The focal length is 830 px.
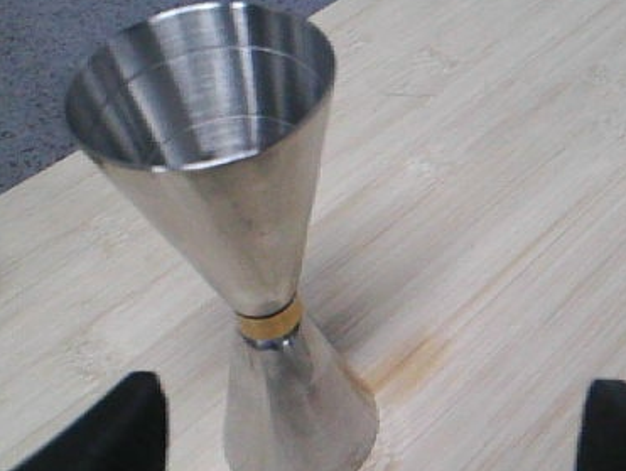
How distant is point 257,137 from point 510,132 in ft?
0.517

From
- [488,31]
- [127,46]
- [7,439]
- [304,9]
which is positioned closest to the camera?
[127,46]

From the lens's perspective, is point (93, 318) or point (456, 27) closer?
point (93, 318)

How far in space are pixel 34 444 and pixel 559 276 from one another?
0.511ft

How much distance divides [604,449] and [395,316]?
14.8cm

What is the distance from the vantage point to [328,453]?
0.705 feet

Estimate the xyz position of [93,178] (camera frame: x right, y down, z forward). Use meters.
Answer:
(-0.079, -0.021, 0.307)

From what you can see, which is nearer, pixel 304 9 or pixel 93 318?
pixel 93 318

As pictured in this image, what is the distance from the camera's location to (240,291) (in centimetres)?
16.6

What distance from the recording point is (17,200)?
305 millimetres

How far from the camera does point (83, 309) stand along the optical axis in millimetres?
265

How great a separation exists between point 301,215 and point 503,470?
100 millimetres

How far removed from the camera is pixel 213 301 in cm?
26.1

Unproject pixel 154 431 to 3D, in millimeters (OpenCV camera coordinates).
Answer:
(-20, 25, 110)

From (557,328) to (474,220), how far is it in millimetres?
49

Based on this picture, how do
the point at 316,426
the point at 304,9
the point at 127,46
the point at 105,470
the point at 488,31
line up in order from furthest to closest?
the point at 304,9
the point at 488,31
the point at 316,426
the point at 127,46
the point at 105,470

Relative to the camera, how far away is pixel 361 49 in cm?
34.4

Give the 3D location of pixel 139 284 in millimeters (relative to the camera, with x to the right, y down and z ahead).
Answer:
(-55, 15, 269)

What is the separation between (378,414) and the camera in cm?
23.1

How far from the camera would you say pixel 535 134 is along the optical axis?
293 millimetres

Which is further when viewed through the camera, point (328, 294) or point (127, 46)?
point (328, 294)

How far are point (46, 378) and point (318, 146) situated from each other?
0.142 metres

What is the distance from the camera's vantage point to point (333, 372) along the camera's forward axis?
0.686 ft
